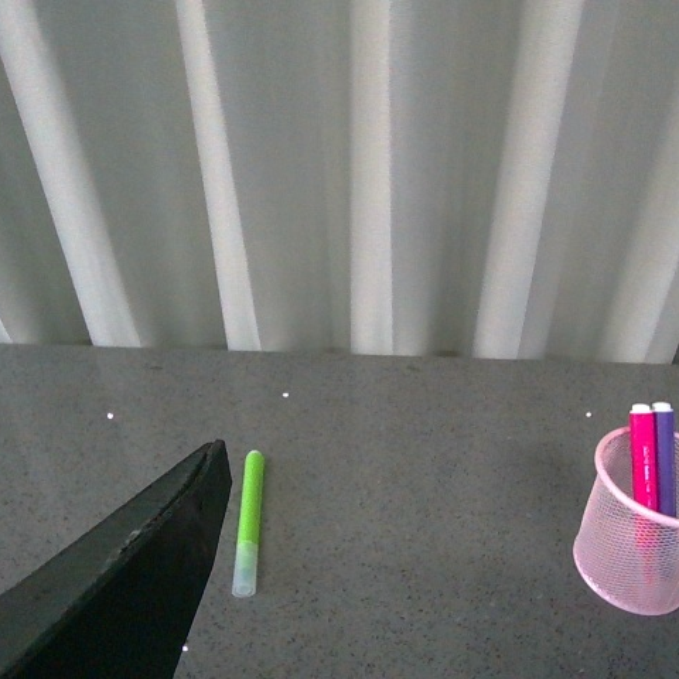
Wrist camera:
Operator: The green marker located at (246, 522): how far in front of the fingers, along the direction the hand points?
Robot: roughly 225 millimeters
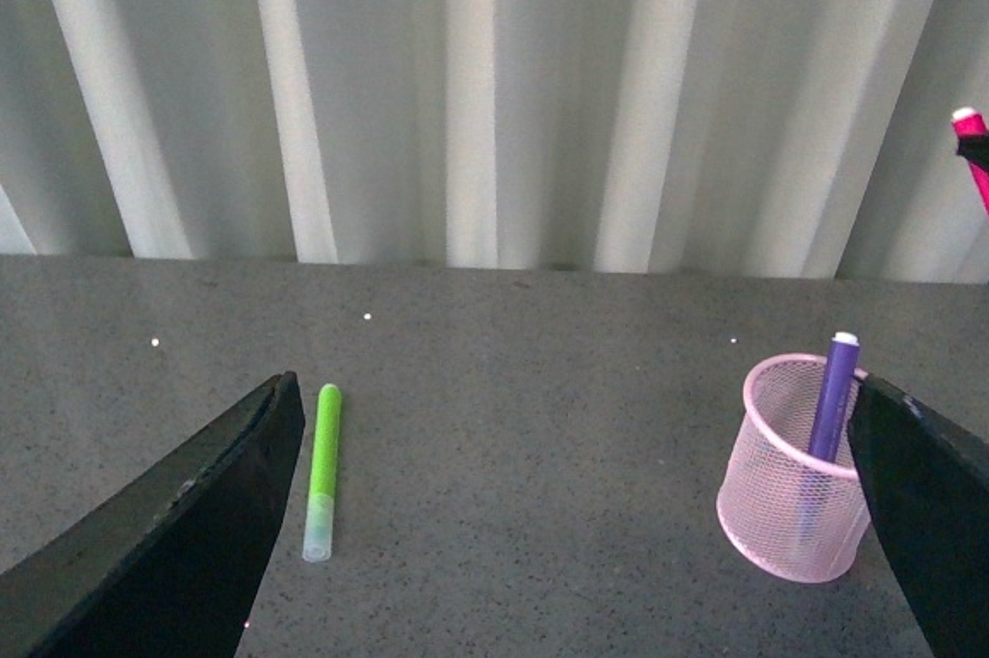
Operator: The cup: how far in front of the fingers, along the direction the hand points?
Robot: roughly 166 millimeters
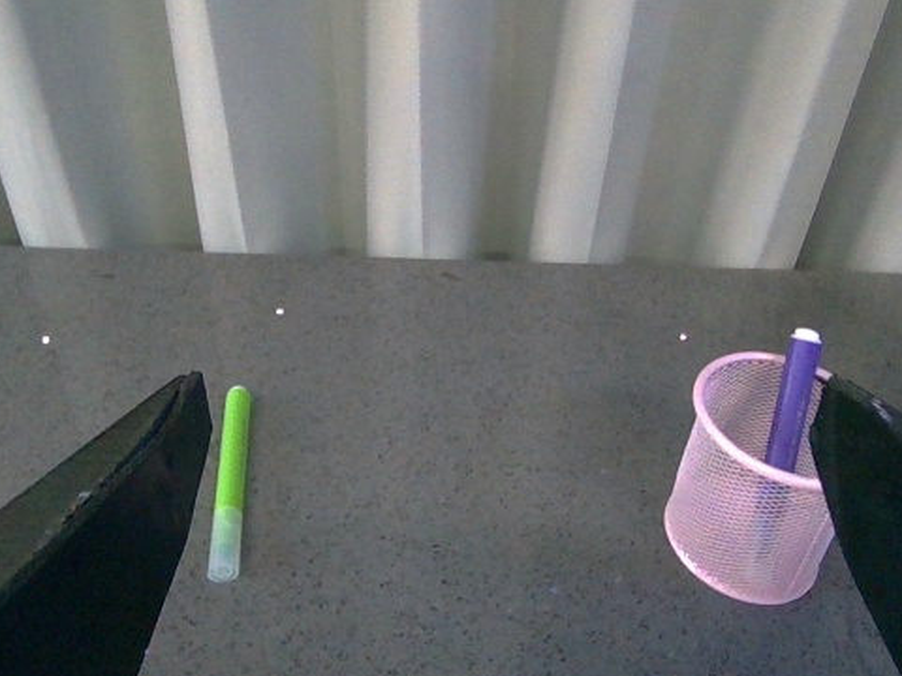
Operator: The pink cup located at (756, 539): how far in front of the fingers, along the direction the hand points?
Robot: roughly 164 millimeters
